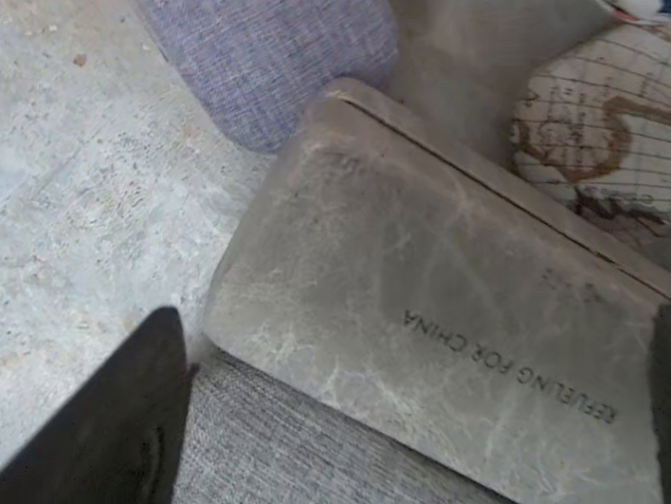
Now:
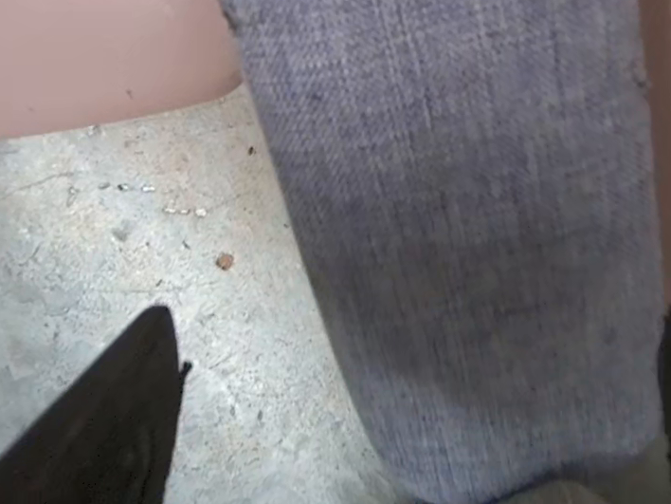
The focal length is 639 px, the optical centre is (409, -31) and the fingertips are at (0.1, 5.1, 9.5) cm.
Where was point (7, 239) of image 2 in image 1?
out of view
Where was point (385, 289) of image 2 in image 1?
out of view
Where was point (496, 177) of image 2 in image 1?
out of view
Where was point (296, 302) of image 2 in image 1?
[143, 74]
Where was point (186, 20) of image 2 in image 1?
out of view
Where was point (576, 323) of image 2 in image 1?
out of view
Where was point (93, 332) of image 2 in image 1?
out of view
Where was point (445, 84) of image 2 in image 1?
out of view
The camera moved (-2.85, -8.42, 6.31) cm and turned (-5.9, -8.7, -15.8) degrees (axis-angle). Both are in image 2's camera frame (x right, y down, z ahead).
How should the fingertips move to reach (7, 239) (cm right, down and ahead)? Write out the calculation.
In image 1: out of view, so can't triangulate
Depth ≈ 14.9 cm
Right of the camera ≈ -9.4 cm
Down from the camera ≈ 5.8 cm
From the fingertips = (right, down, depth) − fingertips = (-9.4, 5.8, 14.9) − (0.1, 5.1, 9.5) = (-9.5, 0.7, 5.4) cm
Between the fingers? no
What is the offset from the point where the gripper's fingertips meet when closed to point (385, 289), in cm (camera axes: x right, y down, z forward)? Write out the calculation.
In image 1: out of view, so can't triangulate
Depth ≈ 10.2 cm
Right of the camera ≈ -0.4 cm
Down from the camera ≈ 4.7 cm
From the fingertips = (right, down, depth) − fingertips = (-0.4, 4.7, 10.2) − (0.1, 5.1, 9.5) = (-0.5, -0.4, 0.7) cm
Between the fingers? maybe
